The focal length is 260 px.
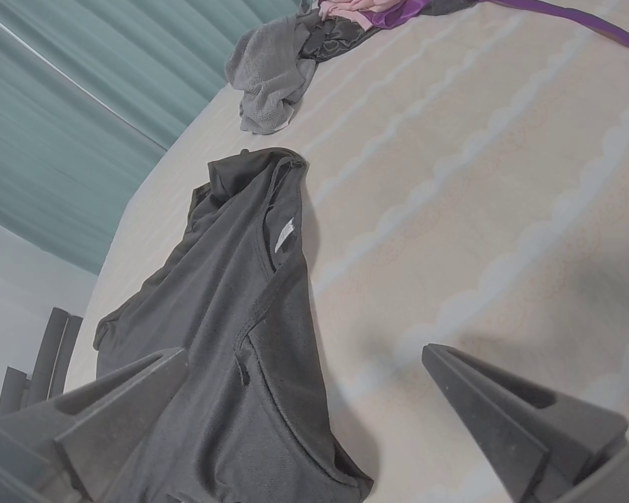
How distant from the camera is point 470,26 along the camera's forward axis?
0.20 meters

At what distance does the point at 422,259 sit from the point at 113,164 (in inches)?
79.12

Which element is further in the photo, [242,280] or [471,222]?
[242,280]

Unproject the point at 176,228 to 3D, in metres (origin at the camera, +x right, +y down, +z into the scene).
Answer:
(-0.266, -0.041, 0.456)

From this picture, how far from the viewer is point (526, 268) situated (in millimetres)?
111

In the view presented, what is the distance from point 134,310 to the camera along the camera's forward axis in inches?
15.05

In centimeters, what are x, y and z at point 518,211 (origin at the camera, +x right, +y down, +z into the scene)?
(11.6, -2.0, 12.3)

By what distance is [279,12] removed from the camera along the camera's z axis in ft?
3.48

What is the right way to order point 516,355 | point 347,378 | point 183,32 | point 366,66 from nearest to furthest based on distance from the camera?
point 516,355
point 347,378
point 366,66
point 183,32

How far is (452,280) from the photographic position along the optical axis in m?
0.14

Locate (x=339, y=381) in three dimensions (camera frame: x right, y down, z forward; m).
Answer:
(0.015, 0.079, 0.150)

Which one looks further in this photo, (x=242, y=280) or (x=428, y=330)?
(x=242, y=280)

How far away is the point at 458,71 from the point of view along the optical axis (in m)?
0.19

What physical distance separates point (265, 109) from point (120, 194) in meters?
1.88

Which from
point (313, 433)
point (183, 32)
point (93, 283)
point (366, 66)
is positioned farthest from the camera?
point (93, 283)

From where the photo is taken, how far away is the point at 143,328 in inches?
13.52

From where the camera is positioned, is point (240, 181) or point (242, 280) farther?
point (240, 181)

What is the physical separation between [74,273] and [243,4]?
104.44 inches

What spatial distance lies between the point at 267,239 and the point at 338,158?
0.348ft

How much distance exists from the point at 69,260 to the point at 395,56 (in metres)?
2.92

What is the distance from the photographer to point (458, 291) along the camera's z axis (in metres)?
0.13

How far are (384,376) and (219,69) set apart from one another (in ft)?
5.43

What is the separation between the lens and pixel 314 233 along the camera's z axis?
0.22 metres
